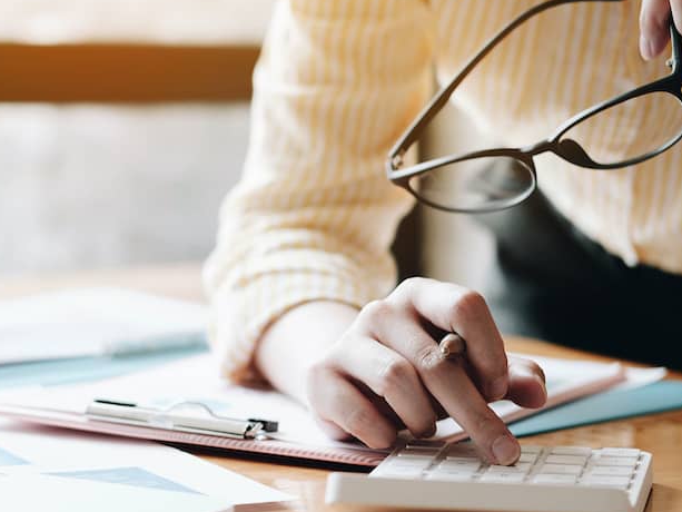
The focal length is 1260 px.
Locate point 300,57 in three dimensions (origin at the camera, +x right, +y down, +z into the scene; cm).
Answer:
(-4, -18, 117)

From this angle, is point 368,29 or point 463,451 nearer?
point 463,451

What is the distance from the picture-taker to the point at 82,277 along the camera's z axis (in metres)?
1.62

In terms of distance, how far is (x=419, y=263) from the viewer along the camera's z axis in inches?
64.0

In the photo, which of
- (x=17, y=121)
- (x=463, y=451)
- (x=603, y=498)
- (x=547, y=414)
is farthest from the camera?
(x=17, y=121)

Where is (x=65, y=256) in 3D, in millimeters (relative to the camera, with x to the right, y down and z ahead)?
(-655, 1, 2952)

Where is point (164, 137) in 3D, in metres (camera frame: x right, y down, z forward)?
(-0.41, -0.27, 2.89)

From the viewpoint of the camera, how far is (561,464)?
26.5 inches

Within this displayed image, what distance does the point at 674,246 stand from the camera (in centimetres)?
118

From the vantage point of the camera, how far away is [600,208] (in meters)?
1.21

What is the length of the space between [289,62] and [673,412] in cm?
49

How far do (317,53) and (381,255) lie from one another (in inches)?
7.6

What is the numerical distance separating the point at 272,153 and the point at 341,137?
0.07m

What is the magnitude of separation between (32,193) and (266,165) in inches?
71.9

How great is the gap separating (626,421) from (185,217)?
2.31 metres

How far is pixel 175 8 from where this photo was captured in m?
2.75

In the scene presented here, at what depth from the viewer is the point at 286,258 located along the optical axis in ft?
3.43

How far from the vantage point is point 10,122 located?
270 cm

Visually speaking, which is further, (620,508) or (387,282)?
(387,282)

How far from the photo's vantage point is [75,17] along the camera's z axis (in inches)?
103

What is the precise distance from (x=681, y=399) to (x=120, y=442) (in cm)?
43

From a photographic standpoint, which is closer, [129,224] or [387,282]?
[387,282]

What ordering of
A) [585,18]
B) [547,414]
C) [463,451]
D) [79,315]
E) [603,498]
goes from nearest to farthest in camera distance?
[603,498], [463,451], [547,414], [585,18], [79,315]
